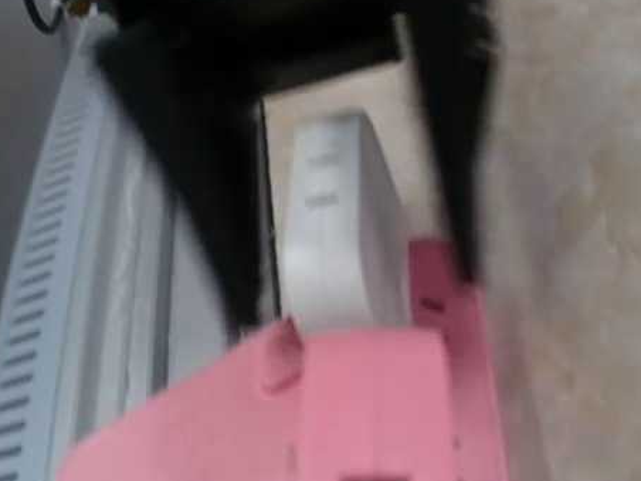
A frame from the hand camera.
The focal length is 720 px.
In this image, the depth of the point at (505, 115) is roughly 289mm.
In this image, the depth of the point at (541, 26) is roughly 322mm.
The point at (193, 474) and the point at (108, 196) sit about 195mm from each other.
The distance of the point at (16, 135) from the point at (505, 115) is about 284mm.
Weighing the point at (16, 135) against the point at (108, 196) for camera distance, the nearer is the point at (108, 196).
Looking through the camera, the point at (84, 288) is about 300mm away.
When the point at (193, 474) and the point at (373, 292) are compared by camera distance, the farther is the point at (193, 474).
